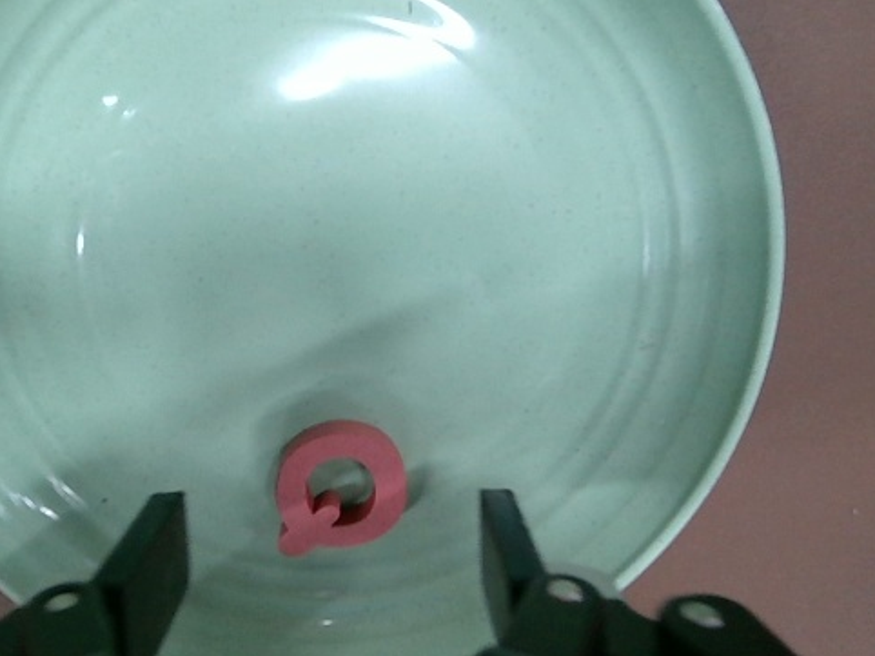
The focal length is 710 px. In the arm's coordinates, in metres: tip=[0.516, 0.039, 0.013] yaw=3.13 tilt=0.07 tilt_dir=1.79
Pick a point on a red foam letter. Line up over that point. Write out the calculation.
Red foam letter: at (340, 487)
Spot straight below the gripper: (333, 487)
Gap right in the picture ≈ 0.002 m
Gap up in the picture ≈ 0.000 m
Picture right, in the arm's axes = (cos(yaw), sin(yaw)) = (cos(3.13), sin(3.13)) = (-1.000, 0.012)
Picture up, in the arm's axes = (-sin(yaw), cos(yaw)) = (-0.012, -1.000)
Move = gap right × picture right + gap up × picture up = 0.002 × (-1.000, 0.012) + 0.000 × (-0.012, -1.000) = (-0.002, 0.000) m
New position = tip + move = (0.516, 0.039) + (-0.002, 0.000) = (0.514, 0.039) m
Length of the move = √((-0.002)² + 0.000²) = 0.002 m
Lined up to begin with (within 0.02 m)? 0.002 < 0.02, so yes
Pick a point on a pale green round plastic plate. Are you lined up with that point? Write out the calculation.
Pale green round plastic plate: at (66, 188)
Spot straight below the gripper: (333, 487)
Gap right in the picture ≈ -0.060 m
Gap up in the picture ≈ 0.077 m
Picture right, in the arm's axes = (cos(yaw), sin(yaw)) = (cos(3.13), sin(3.13)) = (-1.000, 0.012)
Picture up, in the arm's axes = (-sin(yaw), cos(yaw)) = (-0.012, -1.000)
Move = gap right × picture right + gap up × picture up = -0.060 × (-1.000, 0.012) + 0.077 × (-0.012, -1.000) = (0.059, -0.078) m
New position = tip + move = (0.516, 0.039) + (0.059, -0.078) = (0.575, -0.039) m
Length of the move = √(0.059² + (-0.078)²) = 0.098 m
Lined up (within 0.02 m)? 0.098 ≥ 0.02, so no
